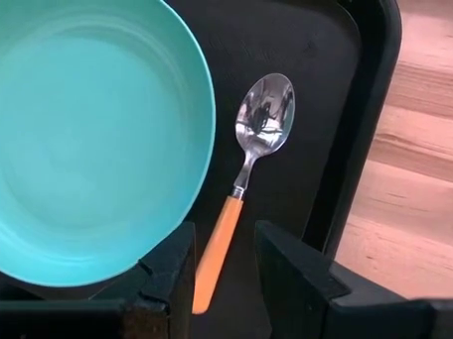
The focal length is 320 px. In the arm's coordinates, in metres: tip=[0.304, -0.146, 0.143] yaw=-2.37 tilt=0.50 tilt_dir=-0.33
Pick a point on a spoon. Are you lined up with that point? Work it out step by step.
Spoon: at (249, 163)
Where the gripper would land: (257, 219)
Gap right in the image ≈ -0.006 m
Gap up in the image ≈ 0.044 m
Image right, in the arm's axes = (cos(yaw), sin(yaw)) = (cos(-2.37), sin(-2.37)) = (-0.717, -0.697)
Image up, in the arm's axes = (-sin(yaw), cos(yaw)) = (0.697, -0.717)
Move = gap right × image right + gap up × image up = -0.006 × (-0.717, -0.697) + 0.044 × (0.697, -0.717) = (0.035, -0.027) m
Goal = tip + move = (0.304, -0.146) + (0.035, -0.027) = (0.339, -0.173) m
Length of the move = √(0.035² + (-0.027)²) = 0.044 m
Lined up (within 0.02 m)? 0.044 ≥ 0.02, so no
